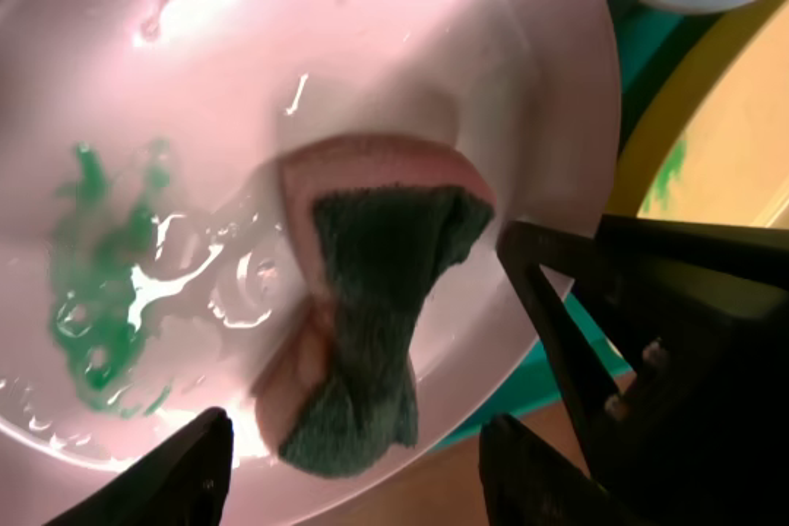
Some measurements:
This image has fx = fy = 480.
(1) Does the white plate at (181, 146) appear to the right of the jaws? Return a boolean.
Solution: False
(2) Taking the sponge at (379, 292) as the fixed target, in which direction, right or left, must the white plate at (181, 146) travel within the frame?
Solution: right
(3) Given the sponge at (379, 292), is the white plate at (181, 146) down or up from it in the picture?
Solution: up
